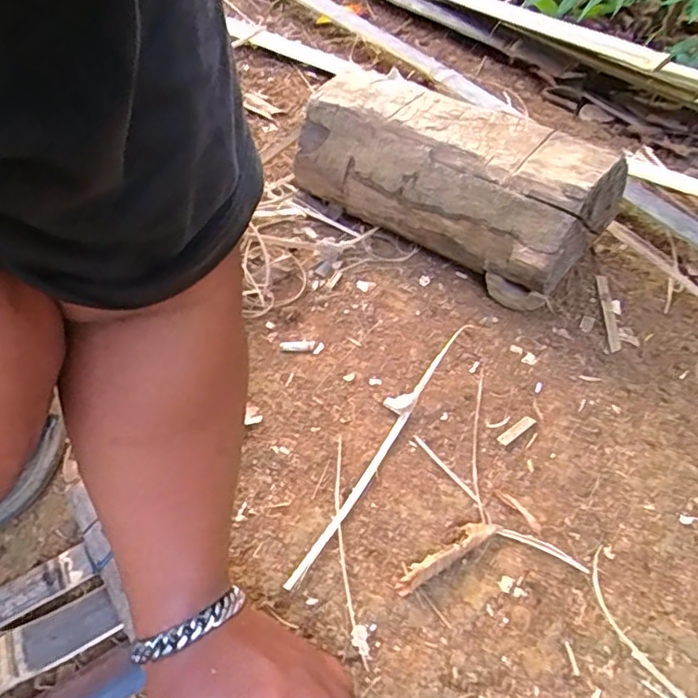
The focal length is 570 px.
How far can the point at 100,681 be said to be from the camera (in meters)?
0.36

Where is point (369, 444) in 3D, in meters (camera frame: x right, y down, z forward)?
(0.016, 0.077, 0.462)

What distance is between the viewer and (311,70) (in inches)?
31.91

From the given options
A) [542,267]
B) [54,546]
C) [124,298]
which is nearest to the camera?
[124,298]

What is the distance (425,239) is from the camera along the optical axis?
55.3 centimetres

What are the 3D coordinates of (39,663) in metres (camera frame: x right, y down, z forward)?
(-0.196, 0.199, 0.362)

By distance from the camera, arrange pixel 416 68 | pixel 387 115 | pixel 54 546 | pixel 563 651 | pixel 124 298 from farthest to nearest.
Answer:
pixel 416 68
pixel 387 115
pixel 54 546
pixel 563 651
pixel 124 298

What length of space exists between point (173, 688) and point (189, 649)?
1.9 centimetres

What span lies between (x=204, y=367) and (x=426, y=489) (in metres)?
0.25

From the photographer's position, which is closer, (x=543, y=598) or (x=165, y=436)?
(x=165, y=436)

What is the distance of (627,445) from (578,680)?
0.595 feet

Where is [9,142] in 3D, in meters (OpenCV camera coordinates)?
(-0.082, -0.050, 0.139)

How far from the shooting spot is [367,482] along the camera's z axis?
1.453 feet

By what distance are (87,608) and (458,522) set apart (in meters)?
0.26

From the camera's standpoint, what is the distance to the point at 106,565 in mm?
394

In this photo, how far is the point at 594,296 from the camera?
55.2 cm

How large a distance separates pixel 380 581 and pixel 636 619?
0.17 m

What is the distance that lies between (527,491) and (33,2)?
0.41 metres

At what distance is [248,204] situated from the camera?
23.3 cm

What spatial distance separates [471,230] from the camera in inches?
20.09

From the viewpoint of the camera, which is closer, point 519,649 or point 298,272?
point 519,649

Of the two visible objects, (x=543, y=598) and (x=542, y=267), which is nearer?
(x=543, y=598)

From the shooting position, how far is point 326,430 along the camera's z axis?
18.55 inches
